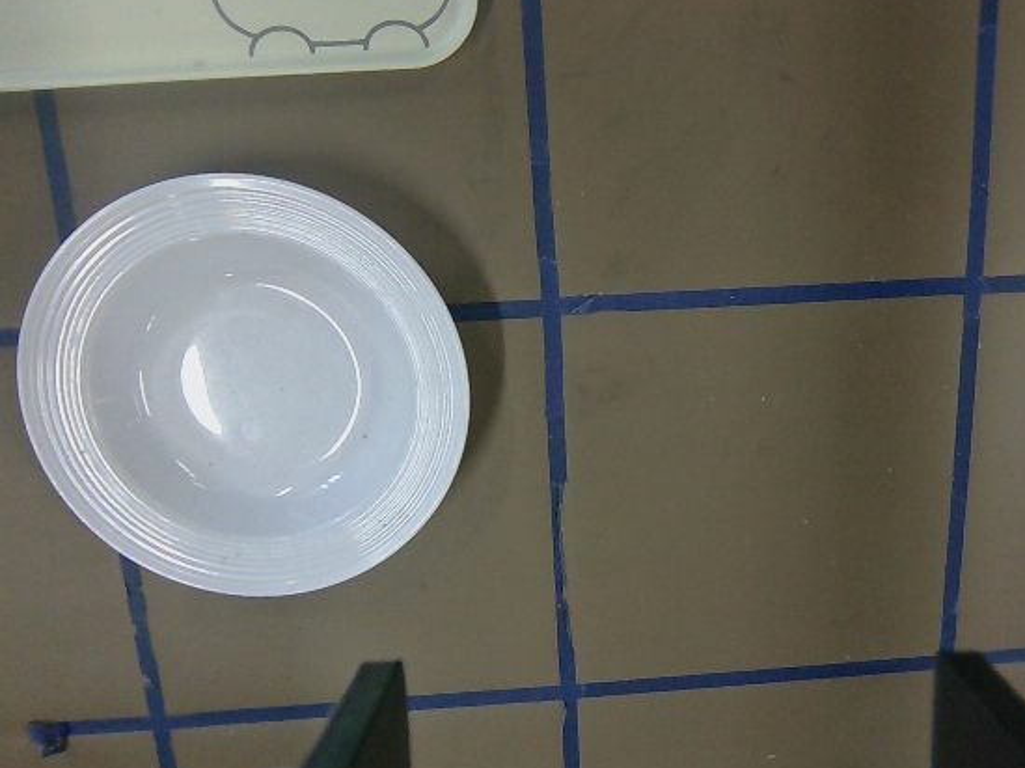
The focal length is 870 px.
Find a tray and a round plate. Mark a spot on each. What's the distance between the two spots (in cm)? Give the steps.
Tray: at (112, 28), depth: about 41.8 cm
Round plate: at (77, 476), depth: about 44.5 cm
Difference in the image plane: about 22.3 cm
Depth difference = 44.5 - 41.8 = 2.7 cm
Distance = sqrt(difference in the image plane^2 + depth difference^2) = sqrt(22.3^2 + 2.7^2) = 22.5 cm
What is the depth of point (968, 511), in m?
0.522
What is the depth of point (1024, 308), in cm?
49.1
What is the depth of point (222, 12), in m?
0.420
